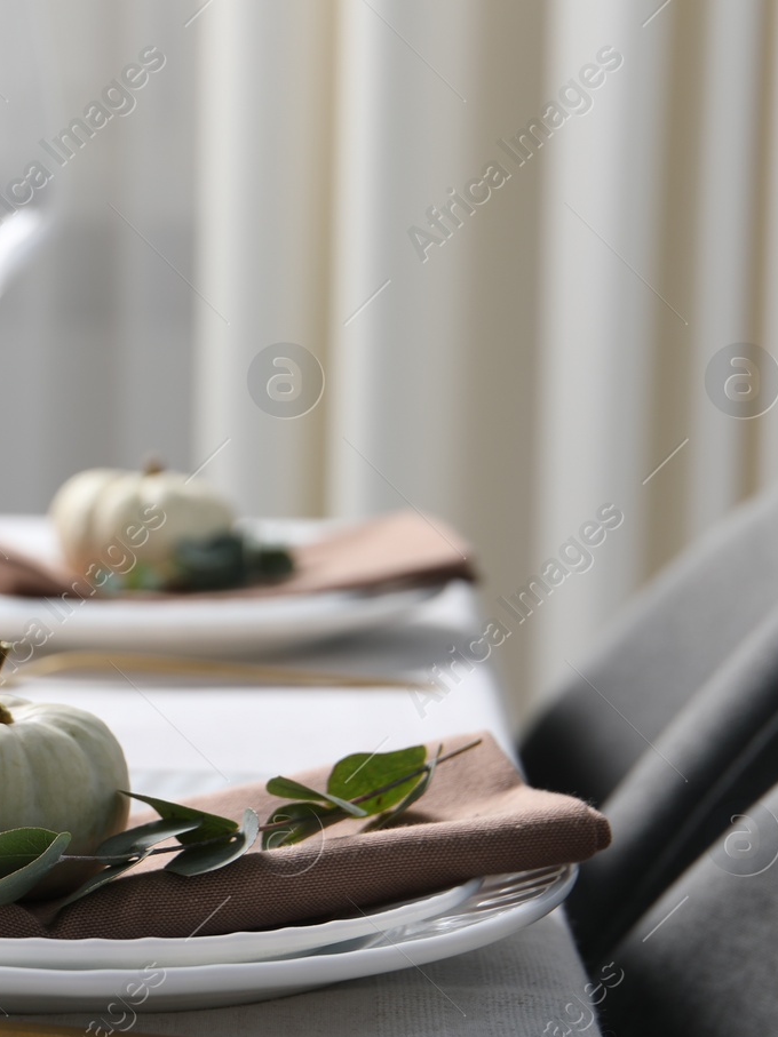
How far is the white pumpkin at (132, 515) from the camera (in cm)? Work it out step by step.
Opposite edges: (53, 525), (234, 509)
True span ~ 8.0 cm
Apparent span = sqrt((234 - 53)**2 + (525 - 509)**2) = 182 px
Focal length ~ 4160 px
Depth = focal length * true span / apparent span = 4160 * 8.0 / 182 = 182.9 cm
